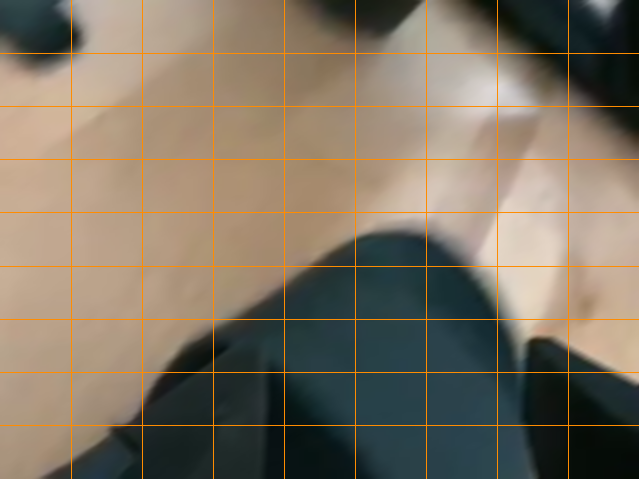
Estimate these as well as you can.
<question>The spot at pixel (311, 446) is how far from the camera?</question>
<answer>Roughly 148 millimeters.</answer>
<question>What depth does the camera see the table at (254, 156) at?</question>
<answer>Maybe 258 millimeters.</answer>
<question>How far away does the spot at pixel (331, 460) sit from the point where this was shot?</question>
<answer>147 millimeters from the camera.</answer>
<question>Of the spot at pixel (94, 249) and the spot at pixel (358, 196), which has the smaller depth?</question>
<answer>The spot at pixel (94, 249) is in front.</answer>
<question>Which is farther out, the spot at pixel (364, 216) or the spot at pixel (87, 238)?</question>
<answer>I think the spot at pixel (364, 216).</answer>
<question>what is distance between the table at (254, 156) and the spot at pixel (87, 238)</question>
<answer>About 71 millimeters apart.</answer>
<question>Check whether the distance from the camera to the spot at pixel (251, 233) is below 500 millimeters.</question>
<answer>yep</answer>
